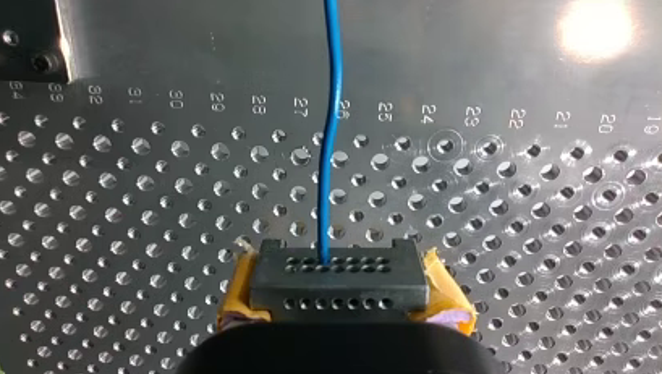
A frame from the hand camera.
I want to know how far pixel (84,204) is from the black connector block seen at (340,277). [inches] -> around 7.9 inches
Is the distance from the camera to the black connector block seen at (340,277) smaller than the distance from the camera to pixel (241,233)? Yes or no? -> yes
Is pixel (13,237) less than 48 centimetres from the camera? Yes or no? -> yes
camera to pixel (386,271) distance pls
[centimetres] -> around 11.7 centimetres
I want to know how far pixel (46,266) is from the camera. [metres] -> around 0.279 metres
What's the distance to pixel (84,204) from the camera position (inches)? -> around 10.3 inches
